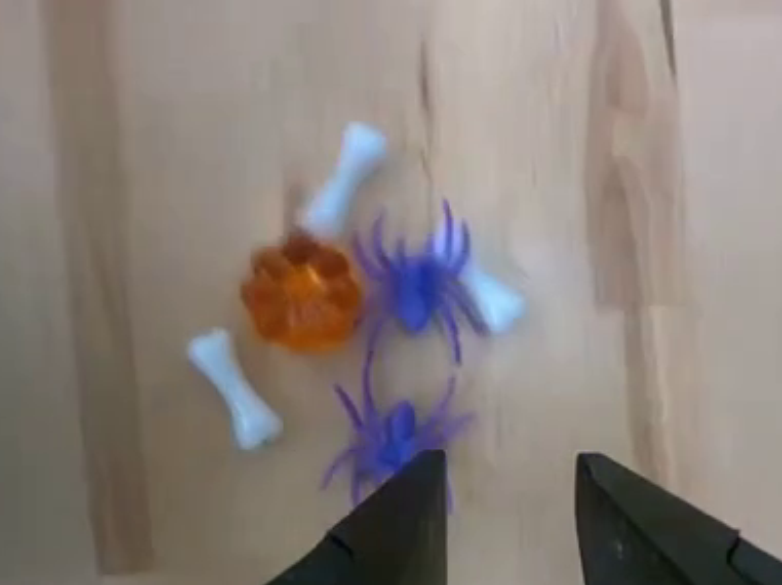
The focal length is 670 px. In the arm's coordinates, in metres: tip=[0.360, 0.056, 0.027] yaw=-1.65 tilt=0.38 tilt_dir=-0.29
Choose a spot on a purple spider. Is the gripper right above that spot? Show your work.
Purple spider: pixel (391, 436)
Where the gripper would land: (487, 458)
Error right in the image ≈ -0.020 m
Error up in the image ≈ 0.004 m
Image right, in the arm's axes = (cos(yaw), sin(yaw)) = (cos(-1.65), sin(-1.65)) = (-0.079, -0.997)
Image up, in the arm's axes = (-sin(yaw), cos(yaw)) = (0.997, -0.079)
Move = error right × image right + error up × image up = -0.020 × (-0.079, -0.997) + 0.004 × (0.997, -0.079) = (0.006, 0.020) m
Target = tip + move = (0.360, 0.056) + (0.006, 0.020) = (0.366, 0.076) m
Length of the move = √(0.006² + 0.020²) = 0.021 m
Lined up (within 0.02 m)? 0.021 ≥ 0.02, so no
